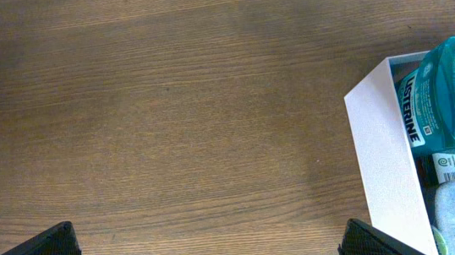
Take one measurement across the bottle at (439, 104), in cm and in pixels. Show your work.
Physical span ≈ 7.4 cm
Edges: (439, 46), (439, 151)
Apparent span = 151 − 46 = 105 px
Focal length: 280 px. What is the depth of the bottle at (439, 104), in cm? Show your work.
Depth = focal length × physical span ÷ apparent span = 280 × 7.4 ÷ 105 = 19.7 cm
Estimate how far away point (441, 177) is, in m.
0.201
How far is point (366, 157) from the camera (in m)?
0.275
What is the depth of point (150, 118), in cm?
33.3
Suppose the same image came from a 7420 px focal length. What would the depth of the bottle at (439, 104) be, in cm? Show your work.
Depth = focal length × physical span ÷ apparent span = 7420 × 7.4 ÷ 105 = 522.9 cm
